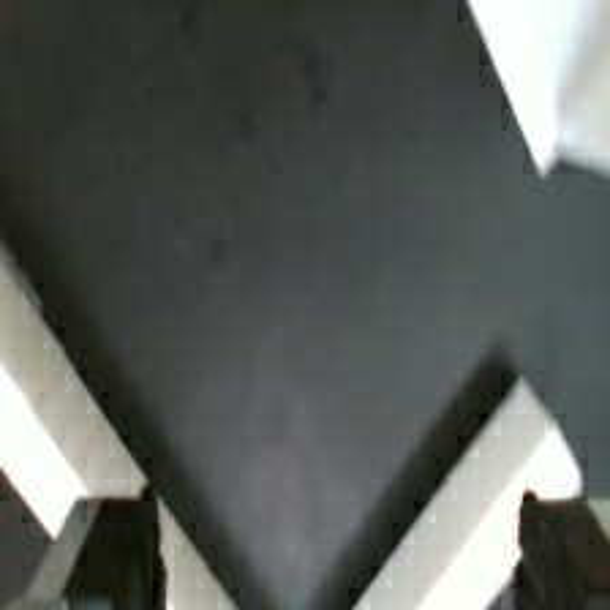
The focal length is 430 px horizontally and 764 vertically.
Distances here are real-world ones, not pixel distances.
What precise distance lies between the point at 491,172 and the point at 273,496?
0.13 m

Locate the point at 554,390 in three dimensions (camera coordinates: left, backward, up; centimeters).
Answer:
(-11.9, -21.0, -2.5)

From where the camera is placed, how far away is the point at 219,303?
0.642 feet

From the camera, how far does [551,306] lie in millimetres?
203

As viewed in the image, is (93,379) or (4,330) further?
(93,379)

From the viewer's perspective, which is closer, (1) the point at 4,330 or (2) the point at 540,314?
(1) the point at 4,330

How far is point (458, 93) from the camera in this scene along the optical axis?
0.18 metres

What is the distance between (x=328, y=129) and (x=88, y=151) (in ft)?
0.33

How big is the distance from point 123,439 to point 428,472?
0.488ft

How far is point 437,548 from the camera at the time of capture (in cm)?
20.2

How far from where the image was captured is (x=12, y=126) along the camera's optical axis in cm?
17.9

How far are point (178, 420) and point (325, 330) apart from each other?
0.243ft

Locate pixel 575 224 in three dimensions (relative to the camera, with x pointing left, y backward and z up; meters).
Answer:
(-0.121, -0.197, 0.019)

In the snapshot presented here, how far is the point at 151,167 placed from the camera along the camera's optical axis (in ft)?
0.60

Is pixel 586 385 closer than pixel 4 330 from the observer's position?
No

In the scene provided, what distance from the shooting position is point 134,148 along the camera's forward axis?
182 mm

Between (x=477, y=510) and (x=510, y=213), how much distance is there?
7.6 cm

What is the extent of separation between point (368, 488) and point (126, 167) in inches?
5.54

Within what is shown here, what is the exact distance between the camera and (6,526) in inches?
8.24

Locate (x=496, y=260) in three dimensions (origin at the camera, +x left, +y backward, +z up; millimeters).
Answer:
(-86, -198, 10)

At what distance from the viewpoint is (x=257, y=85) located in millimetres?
180
